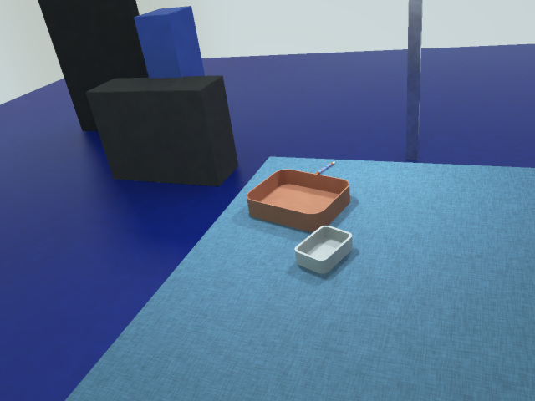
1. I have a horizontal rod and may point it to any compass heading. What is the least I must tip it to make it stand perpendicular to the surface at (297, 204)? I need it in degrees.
90
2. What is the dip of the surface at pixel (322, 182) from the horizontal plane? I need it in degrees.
90
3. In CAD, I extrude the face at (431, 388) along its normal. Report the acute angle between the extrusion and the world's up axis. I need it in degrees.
0
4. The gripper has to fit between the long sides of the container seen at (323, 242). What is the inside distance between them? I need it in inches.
2.7
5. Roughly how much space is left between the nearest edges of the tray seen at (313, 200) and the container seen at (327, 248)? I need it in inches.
1.2
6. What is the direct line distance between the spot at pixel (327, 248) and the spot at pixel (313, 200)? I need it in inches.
8.5
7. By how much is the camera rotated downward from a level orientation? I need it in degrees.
29
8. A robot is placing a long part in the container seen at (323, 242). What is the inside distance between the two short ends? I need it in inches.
4.0
